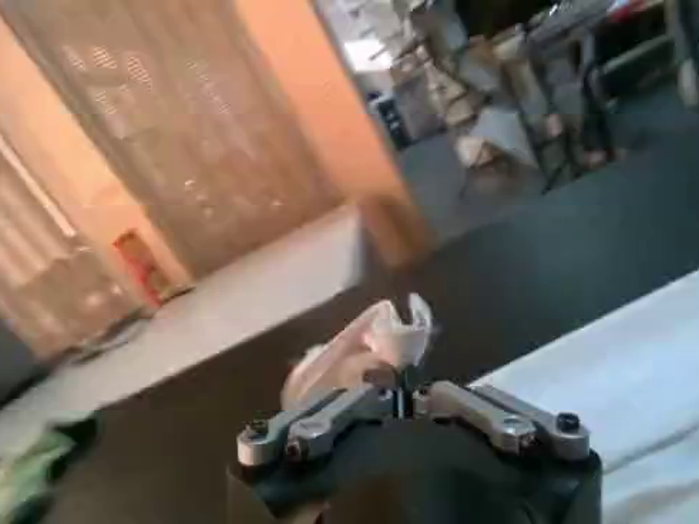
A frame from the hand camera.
Between pixel (591, 93) and pixel (103, 113), which is further from where the shot was taken?
1: pixel (103, 113)
2: pixel (591, 93)
Answer:
2: pixel (591, 93)
Between pixel (104, 430) and pixel (645, 151), which is further from where the shot was taken?
1: pixel (645, 151)
2: pixel (104, 430)
Answer:
2: pixel (104, 430)
Between pixel (647, 312) and pixel (192, 480), which is further from where the shot was taken?
1: pixel (647, 312)
2: pixel (192, 480)
Answer:
2: pixel (192, 480)
